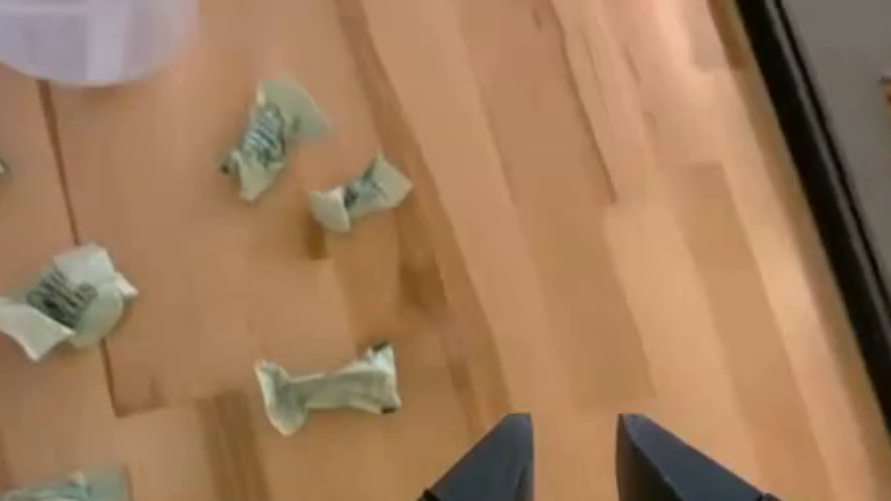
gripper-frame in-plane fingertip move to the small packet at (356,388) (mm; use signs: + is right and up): -78, -52
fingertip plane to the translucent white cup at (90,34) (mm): 134
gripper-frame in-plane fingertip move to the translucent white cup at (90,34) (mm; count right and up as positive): -153, 75
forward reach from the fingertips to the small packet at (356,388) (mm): 136
